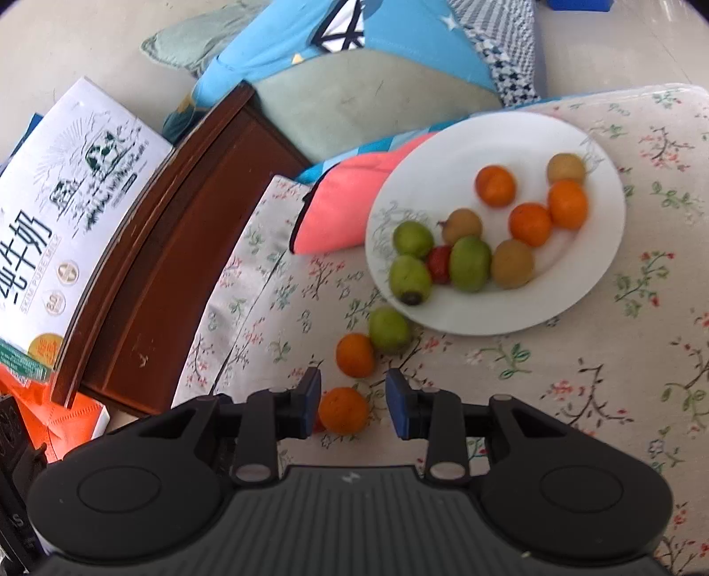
What distance separates pixel (97, 295) from the camera? Tell me briefly. -> Pixel (97, 295) sits about 284 mm away.
distance from pixel (326, 321) to pixel (363, 197)? Tell me briefly. -> It comes to 123 mm.
how much deeper in the frame is pixel (271, 60) than pixel (533, 324)
Tell me briefly. -> 176 mm, approximately.
What's the z-distance of pixel (363, 197) from the camera? Tell me briefly. -> Pixel (363, 197) sits about 308 mm away.
How far is pixel (535, 50) from where the picture was taken? Tell me briefly. -> It's about 574 mm away.
Is it the case that pixel (326, 321) lies farther from the camera than pixel (535, 153)? Answer yes or no. -> Yes
